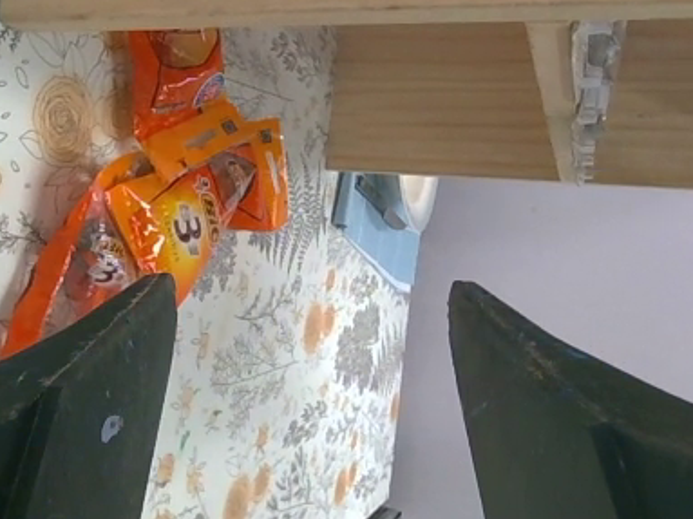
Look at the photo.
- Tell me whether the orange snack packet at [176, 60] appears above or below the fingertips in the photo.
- Above.
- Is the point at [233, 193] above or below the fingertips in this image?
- Above.
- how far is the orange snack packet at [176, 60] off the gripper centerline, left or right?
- 0.07 m to the left.
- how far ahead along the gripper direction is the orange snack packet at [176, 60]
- Roughly 0.20 m.
